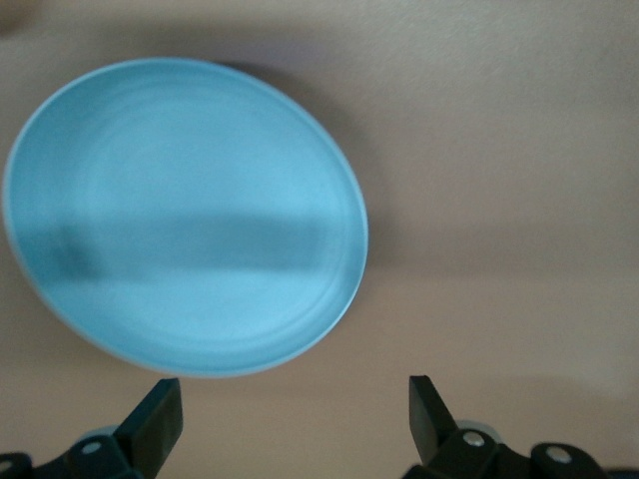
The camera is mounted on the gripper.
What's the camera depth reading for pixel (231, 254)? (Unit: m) 0.252 m
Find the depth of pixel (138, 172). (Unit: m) 0.226 m
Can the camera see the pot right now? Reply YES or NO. NO
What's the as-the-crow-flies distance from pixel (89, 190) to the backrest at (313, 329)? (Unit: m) The camera can't see the backrest from here.
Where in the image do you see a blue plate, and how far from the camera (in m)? (185, 215), 0.239 m
